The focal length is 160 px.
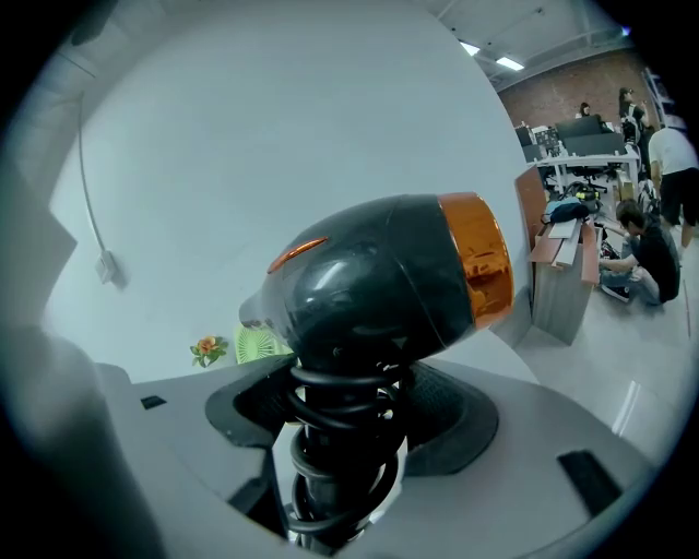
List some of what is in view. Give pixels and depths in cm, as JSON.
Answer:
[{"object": "dryer", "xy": [382, 285], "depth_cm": 7.2}]

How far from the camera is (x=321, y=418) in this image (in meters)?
0.082

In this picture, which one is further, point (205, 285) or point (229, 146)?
point (205, 285)

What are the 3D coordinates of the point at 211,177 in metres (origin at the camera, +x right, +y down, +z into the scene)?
(-0.364, -0.265, 0.322)

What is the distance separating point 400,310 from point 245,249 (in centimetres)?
44.6

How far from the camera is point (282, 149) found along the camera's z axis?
0.349 m

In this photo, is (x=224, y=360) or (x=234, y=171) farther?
(x=224, y=360)

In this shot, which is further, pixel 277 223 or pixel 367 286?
pixel 277 223

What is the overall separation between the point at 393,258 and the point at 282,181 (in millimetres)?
430

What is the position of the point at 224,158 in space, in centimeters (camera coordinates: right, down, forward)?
(-32.8, -31.3, 31.8)

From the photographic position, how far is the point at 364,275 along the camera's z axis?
73mm

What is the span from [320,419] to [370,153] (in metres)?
0.550

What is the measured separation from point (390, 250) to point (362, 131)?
508 mm

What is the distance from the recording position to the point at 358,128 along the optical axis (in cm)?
37.5

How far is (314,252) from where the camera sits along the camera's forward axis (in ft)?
0.271

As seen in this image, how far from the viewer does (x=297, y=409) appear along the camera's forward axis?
8.4 centimetres

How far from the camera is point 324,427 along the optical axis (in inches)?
3.12

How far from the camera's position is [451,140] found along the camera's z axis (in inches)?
17.45
